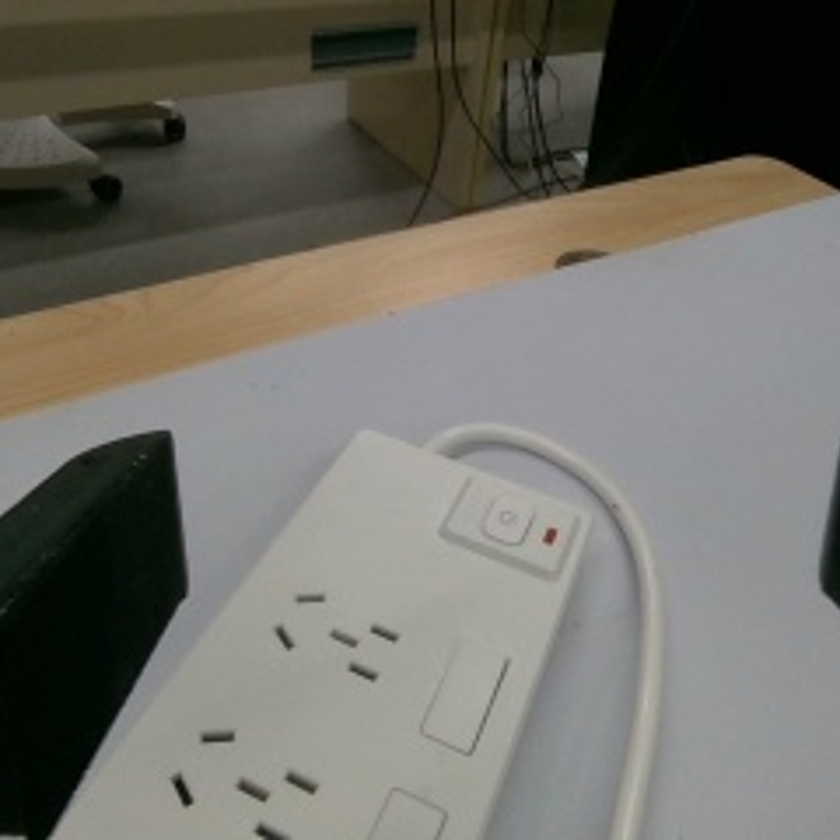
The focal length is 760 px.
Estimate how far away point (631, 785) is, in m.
0.19
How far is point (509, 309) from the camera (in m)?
0.37
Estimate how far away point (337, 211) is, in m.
1.69
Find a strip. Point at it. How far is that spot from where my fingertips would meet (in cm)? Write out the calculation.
Where the fingertips would meet: at (485, 470), depth ≈ 11.4 cm
Strip: at (379, 645), depth ≈ 20.3 cm
Forward = object depth − fingertip depth = 20.3 − 11.4 = 8.9 cm
Right of the fingertips ≈ -2.1 cm
Down from the fingertips ≈ 5.3 cm
Straight-line distance = √(forward² + right² + down²) = √(8.9² + (-2.1)² + 5.3²) = 10.6 cm
